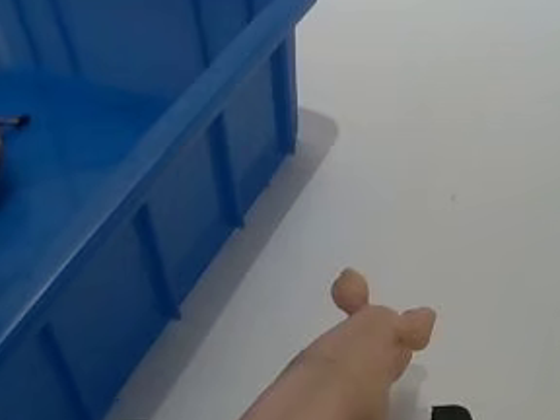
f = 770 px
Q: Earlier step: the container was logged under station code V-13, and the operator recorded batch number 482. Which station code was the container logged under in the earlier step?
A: V-13
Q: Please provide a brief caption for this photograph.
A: Blue bin and tan object on white surface
Q: Estimate the distance between the camera and the pig seen at column 321, row 393. Report lengths in cm. Say it as you would aloud.
A: Eighteen centimetres.
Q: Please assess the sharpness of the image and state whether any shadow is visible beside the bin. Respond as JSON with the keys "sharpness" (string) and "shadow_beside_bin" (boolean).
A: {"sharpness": "somewhat soft", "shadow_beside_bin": true}
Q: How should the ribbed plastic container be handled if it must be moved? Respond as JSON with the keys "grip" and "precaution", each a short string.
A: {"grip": "hold it firmly by the rim", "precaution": "keep it level so that its contents do not shift"}
